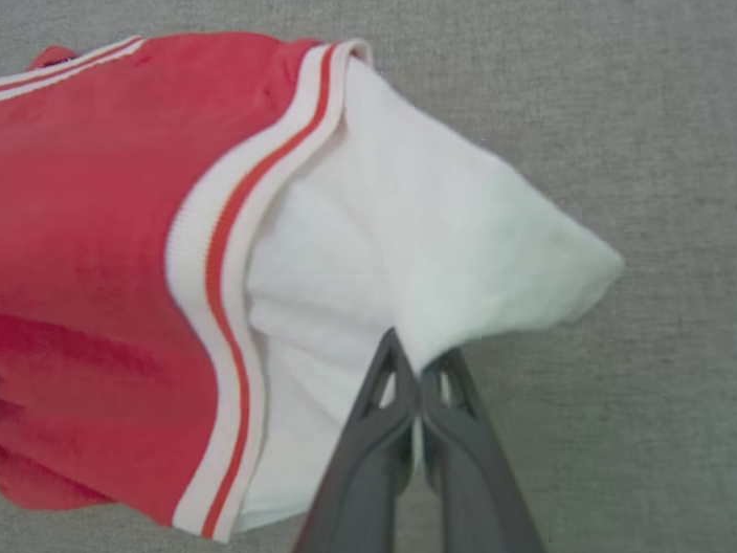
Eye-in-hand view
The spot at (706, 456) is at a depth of 5.0 in.
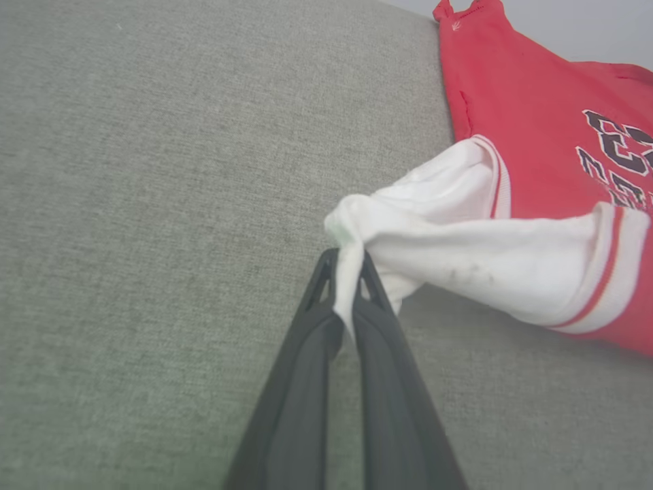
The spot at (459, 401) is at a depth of 5.1 in.
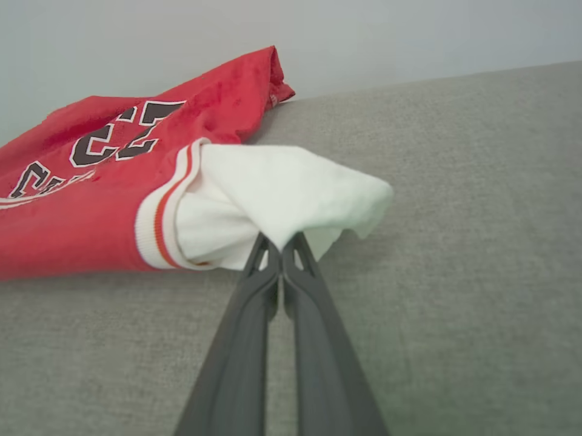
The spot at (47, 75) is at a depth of 16.3 in.
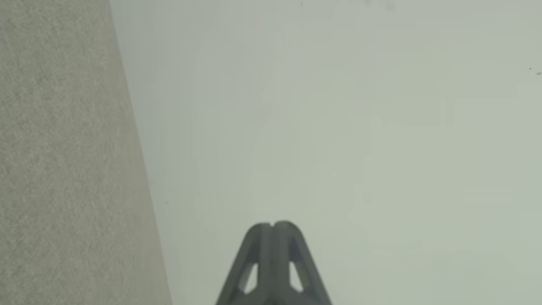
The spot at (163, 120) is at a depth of 24.6 in.
